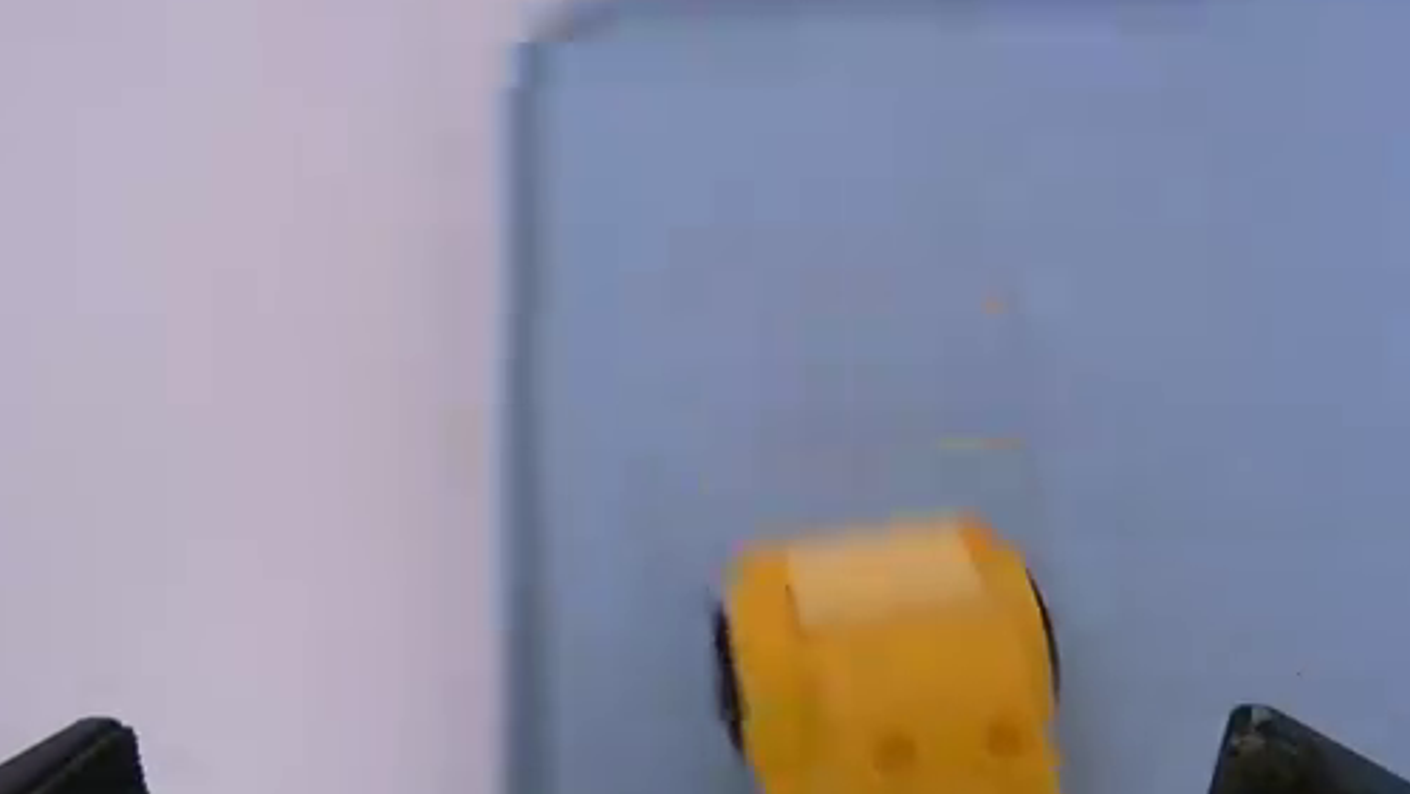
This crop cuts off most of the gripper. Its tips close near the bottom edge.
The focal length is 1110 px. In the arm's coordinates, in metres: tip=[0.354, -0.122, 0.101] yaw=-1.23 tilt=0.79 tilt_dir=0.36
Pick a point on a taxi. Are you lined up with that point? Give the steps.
Taxi: at (914, 786)
Going straight down, the gripper lands at: (692, 765)
Error right in the picture ~ 0.033 m
Error up in the picture ~ -0.002 m
Picture right, in the arm's axes = (cos(yaw), sin(yaw)) = (cos(-1.23), sin(-1.23)) = (0.334, -0.942)
Picture up, in the arm's axes = (-sin(yaw), cos(yaw)) = (0.942, 0.334)
Move = error right * picture right + error up * picture up = 0.033 * (0.334, -0.942) + (-0.002) * (0.942, 0.334) = (0.009, -0.032) m
Target = tip + move = (0.354, -0.122) + (0.009, -0.032) = (0.363, -0.154) m
Distance to move = sqrt(0.009**2 + (-0.032)**2) = 0.033 m
Lined up (within 0.02 m)? 0.033 >= 0.02, so no
